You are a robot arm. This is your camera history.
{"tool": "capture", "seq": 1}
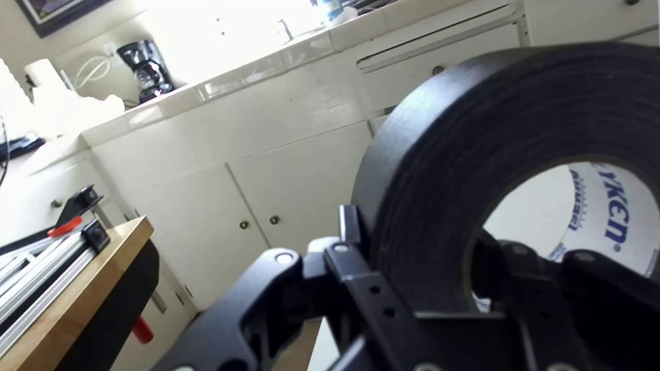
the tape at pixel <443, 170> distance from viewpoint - 12.0 cm
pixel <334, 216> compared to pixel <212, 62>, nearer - pixel <334, 216>
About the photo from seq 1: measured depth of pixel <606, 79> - 11.5 cm
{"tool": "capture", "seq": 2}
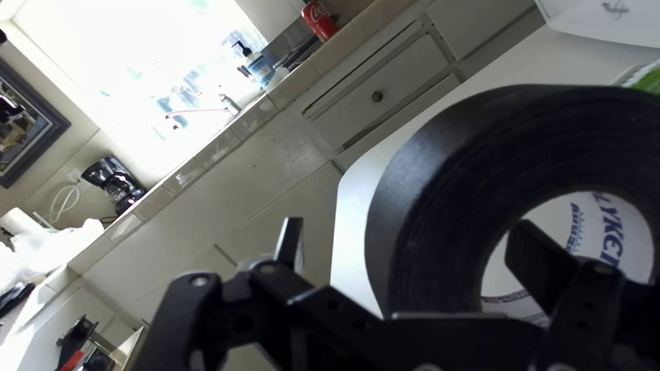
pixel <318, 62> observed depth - 106.0 cm
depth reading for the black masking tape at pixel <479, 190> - 13.3 cm
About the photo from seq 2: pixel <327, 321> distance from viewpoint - 8.5 cm
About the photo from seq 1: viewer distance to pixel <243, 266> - 151.1 cm
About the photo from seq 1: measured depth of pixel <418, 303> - 13.1 cm
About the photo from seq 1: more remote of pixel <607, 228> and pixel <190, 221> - pixel <190, 221>
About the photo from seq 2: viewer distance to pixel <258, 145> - 115.8 cm
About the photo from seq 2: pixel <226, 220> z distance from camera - 126.7 cm
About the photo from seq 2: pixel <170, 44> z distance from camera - 160.4 cm
